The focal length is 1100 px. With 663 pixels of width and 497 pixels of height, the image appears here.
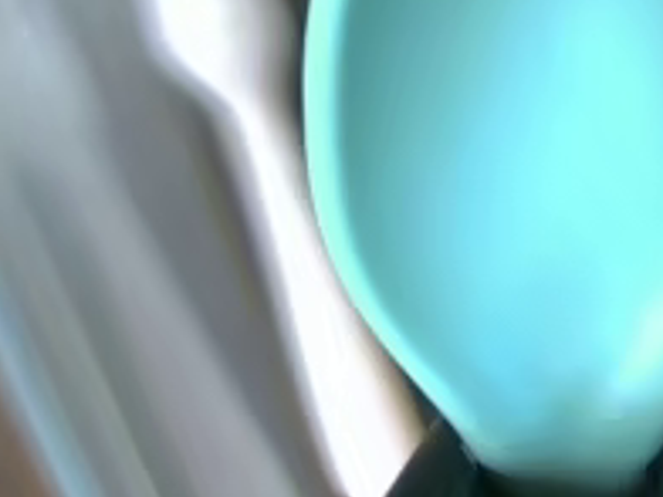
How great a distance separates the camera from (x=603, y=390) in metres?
0.079

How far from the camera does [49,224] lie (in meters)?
0.270

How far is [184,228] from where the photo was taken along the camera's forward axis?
0.269 meters

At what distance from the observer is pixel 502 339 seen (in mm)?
79

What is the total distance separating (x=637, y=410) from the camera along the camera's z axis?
7.9cm

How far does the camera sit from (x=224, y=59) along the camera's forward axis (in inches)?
10.14

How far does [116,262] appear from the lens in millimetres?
272

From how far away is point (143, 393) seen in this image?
0.280 m

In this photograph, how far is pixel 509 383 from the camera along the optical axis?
7.9cm
